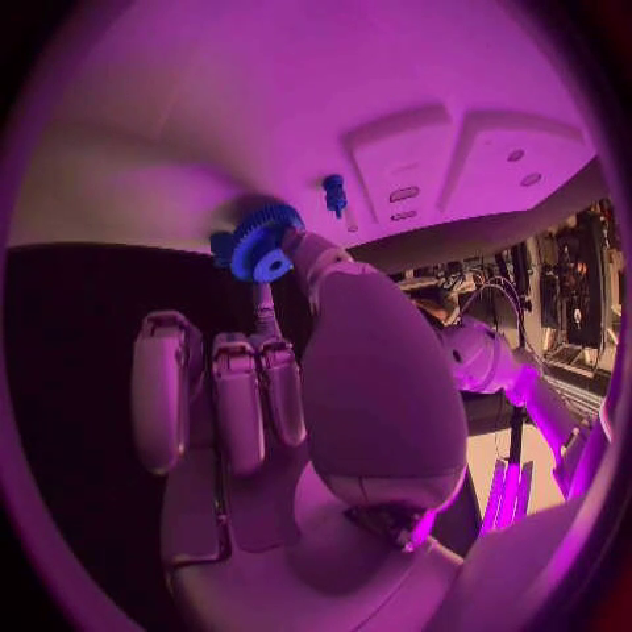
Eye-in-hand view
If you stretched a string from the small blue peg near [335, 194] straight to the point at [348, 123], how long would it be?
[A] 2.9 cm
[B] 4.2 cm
[B] 4.2 cm
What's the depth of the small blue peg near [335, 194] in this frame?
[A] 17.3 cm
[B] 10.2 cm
[B] 10.2 cm
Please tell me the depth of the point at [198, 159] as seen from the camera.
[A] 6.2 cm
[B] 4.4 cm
[A] 6.2 cm
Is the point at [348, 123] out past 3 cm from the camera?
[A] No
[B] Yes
[B] Yes
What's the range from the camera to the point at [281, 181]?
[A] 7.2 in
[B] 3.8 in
[B] 3.8 in
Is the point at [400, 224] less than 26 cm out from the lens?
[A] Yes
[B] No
[A] Yes
